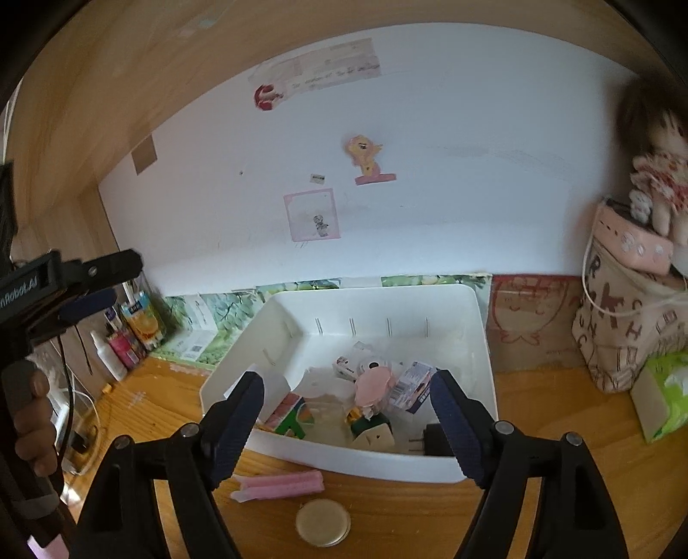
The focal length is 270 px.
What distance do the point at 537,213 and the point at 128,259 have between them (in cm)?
40.5

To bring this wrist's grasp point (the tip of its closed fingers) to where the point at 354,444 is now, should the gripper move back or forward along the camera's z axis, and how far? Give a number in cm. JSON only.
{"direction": "forward", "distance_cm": 8.6}

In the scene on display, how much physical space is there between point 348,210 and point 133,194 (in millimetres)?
463

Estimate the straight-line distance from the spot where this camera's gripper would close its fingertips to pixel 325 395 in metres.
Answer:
0.211

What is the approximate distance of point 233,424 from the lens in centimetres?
7.8

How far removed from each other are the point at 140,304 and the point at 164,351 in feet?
0.405

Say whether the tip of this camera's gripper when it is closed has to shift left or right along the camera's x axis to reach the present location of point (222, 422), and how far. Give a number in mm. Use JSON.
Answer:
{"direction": "left", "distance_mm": 43}

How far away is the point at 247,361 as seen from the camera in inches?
13.81

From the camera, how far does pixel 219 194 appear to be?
0.350 meters

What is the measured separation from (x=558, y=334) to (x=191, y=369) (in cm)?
64.8

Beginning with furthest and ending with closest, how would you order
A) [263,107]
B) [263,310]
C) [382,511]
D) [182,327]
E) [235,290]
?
1. [182,327]
2. [235,290]
3. [263,310]
4. [263,107]
5. [382,511]

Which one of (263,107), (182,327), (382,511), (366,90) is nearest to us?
(382,511)

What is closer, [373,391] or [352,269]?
[373,391]

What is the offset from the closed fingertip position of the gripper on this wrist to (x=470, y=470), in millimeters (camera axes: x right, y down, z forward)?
(38, 16, -64)

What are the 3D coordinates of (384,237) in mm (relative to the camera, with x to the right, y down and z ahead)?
(47, -86, 335)

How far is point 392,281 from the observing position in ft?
1.197

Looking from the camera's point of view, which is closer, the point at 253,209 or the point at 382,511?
the point at 382,511

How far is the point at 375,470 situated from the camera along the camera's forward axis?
208 millimetres

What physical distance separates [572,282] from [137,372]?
0.861 metres

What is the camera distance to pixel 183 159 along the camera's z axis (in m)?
0.323

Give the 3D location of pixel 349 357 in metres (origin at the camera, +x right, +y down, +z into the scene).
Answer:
(0.001, 0.074, 0.364)

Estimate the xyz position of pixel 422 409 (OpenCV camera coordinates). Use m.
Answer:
(0.078, 0.112, 0.260)

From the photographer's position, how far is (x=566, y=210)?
24.2cm

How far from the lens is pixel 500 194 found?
26.3 cm

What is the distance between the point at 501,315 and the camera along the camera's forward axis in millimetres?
352

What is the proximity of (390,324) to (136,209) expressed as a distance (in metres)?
0.559

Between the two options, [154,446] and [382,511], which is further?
[382,511]
